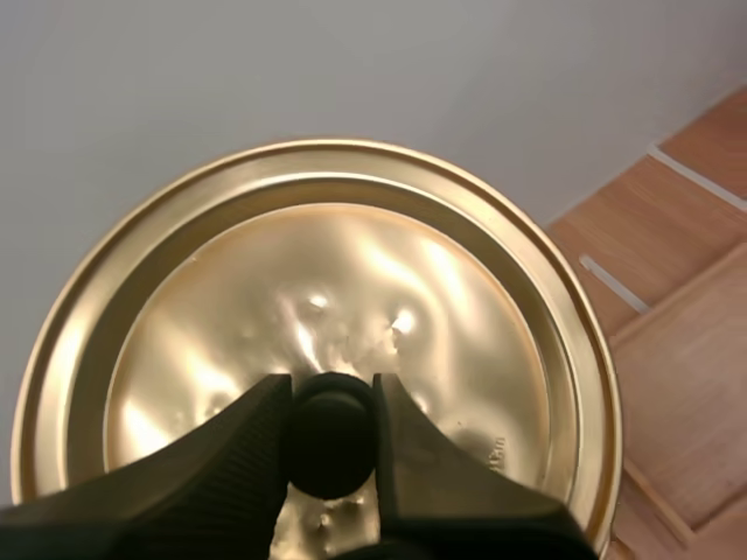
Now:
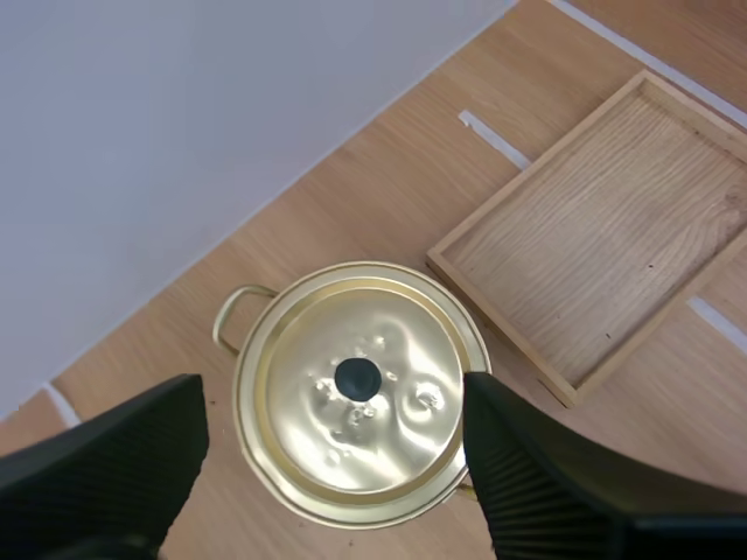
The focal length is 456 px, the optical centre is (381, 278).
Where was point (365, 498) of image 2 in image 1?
out of view
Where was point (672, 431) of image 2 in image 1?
out of view
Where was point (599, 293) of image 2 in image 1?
out of view
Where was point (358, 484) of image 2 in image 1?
out of view
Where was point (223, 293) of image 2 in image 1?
hidden
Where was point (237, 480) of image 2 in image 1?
out of view
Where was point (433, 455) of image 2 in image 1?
out of view
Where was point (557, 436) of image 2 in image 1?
on the gripper
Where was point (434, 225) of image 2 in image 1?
hidden
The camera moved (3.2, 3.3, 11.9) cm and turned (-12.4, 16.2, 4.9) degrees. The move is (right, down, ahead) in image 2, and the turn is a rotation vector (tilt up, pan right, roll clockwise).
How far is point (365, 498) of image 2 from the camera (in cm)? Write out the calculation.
In image 1: out of view, so can't triangulate
Depth by eye ≈ 27.7 cm
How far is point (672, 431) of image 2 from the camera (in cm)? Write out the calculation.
In image 1: out of view, so can't triangulate
Depth by eye ≈ 33.0 cm
